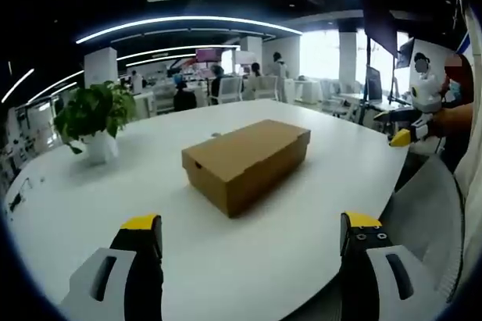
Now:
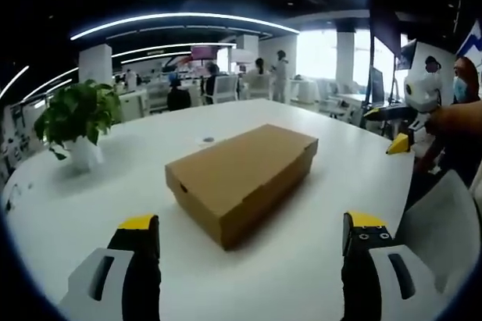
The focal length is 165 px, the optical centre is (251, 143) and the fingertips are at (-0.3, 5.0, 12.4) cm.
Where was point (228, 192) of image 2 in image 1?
[233, 166]
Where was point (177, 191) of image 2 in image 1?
[191, 170]
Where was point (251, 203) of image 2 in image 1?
[251, 175]
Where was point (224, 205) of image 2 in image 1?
[229, 174]
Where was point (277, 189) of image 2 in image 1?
[275, 168]
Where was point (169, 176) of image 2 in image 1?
[185, 158]
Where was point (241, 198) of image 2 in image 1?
[243, 169]
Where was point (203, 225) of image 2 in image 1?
[211, 198]
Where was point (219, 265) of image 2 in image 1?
[223, 230]
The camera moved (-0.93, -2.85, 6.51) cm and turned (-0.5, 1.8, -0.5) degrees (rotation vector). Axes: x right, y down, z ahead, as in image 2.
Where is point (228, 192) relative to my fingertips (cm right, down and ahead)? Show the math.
Same point in image 1: (233, 166)
Lens distortion: small
Without the rotation = (233, 166) rotated by (0.5, -1.8, 0.5) degrees = (228, 164)
Parallax in y = 164 − 192 = -28 px
Pixels from centre = 164 − 143 = 21 px
Depth = (focal length × move down − pixels from centre × move ahead) ÷ parallax = (165 × (-2.85) − 21 × 6.51) ÷ (-28) = (-470.25 − 136.71) ÷ (-28) = -606.96 ÷ (-28) = 21.7 cm
Right of the camera ≈ -3.2 cm
Down from the camera ≈ 6.8 cm
From the fingertips = (right, down, depth) − fingertips = (-3.2, 6.8, 21.7) − (-0.3, 5.0, 12.4) = (-2.9, 1.8, 9.3) cm
Between the fingers? no
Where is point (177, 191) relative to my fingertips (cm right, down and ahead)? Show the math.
Same point in image 1: (191, 170)
Lens distortion: too large to triangulate
Depth ≈ 24.6 cm
Right of the camera ≈ -12.2 cm
Down from the camera ≈ 8.1 cm
From the fingertips = (right, down, depth) − fingertips = (-12.2, 8.1, 24.6) − (-0.3, 5.0, 12.4) = (-11.9, 3.1, 12.2) cm
Between the fingers? no
